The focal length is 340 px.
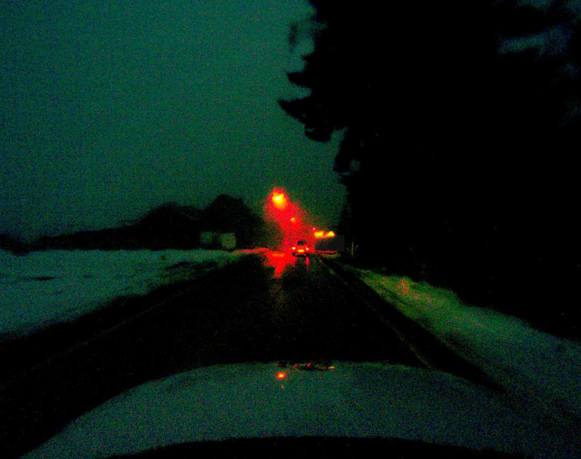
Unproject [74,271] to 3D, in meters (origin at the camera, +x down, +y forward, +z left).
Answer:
(1.97, 16.40, 10.23)

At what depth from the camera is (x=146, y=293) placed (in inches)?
342

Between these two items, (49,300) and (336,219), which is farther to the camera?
(336,219)

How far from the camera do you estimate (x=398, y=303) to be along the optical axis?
6.96 meters

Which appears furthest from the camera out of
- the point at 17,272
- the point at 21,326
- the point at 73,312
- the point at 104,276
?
the point at 17,272

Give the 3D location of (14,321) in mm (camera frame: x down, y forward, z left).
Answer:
(1818, 6895, 5490)

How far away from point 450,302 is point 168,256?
349 inches

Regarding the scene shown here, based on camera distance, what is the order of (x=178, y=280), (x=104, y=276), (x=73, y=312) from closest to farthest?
(x=73, y=312) < (x=178, y=280) < (x=104, y=276)

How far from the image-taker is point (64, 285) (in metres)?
11.2

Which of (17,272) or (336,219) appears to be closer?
(17,272)

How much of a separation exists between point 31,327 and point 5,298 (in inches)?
179

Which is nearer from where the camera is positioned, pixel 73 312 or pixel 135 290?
pixel 73 312

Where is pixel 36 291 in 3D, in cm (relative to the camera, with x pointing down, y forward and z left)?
(179, 1002, 734)

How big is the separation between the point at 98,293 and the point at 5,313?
2.29 metres

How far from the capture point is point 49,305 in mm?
8078

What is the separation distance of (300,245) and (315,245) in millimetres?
2159

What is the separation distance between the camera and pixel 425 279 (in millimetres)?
9124

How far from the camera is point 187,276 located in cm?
1224

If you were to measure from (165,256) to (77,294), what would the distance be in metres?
2.76

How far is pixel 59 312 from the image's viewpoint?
7652 mm

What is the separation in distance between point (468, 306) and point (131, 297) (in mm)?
7300

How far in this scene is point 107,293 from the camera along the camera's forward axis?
9.70 meters

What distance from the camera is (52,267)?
61.3 ft
